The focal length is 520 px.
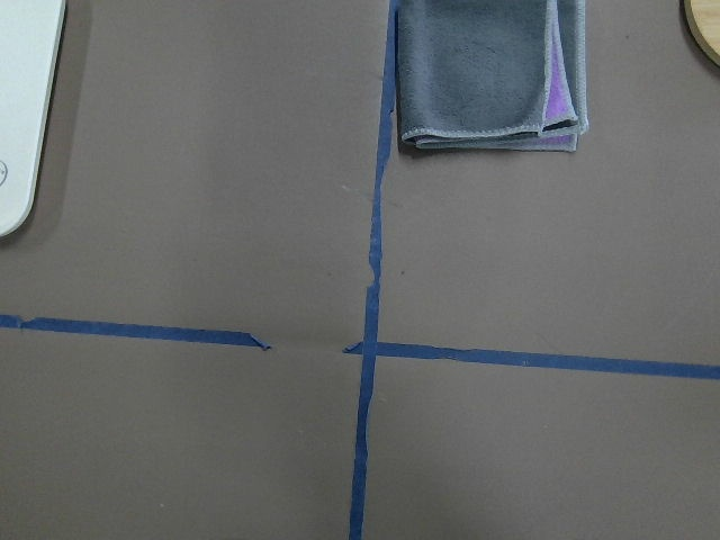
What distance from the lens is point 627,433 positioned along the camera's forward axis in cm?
37.2

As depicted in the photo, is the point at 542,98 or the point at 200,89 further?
the point at 200,89

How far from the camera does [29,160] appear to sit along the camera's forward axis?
1.315ft

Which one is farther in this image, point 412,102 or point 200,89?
point 200,89

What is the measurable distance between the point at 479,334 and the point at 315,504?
0.565 feet

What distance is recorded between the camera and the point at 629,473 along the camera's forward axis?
0.370 meters

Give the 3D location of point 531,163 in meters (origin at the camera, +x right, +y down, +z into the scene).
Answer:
(0.126, -0.078, 0.386)

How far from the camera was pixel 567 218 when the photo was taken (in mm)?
383

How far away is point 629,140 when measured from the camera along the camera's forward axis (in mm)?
384

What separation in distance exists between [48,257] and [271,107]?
20.7cm

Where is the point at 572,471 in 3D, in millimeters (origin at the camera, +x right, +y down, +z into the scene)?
(151, 146, 372)

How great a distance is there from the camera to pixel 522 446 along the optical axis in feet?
1.229

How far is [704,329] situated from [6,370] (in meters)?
0.520

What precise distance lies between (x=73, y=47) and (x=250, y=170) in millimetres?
175

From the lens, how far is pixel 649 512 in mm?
368

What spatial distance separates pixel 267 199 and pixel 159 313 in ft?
0.389

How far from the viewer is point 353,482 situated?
37.9cm

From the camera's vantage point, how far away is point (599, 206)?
1.254ft

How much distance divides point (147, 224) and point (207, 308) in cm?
8.0

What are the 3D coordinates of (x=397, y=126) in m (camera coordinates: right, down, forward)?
(0.027, -0.107, 0.393)
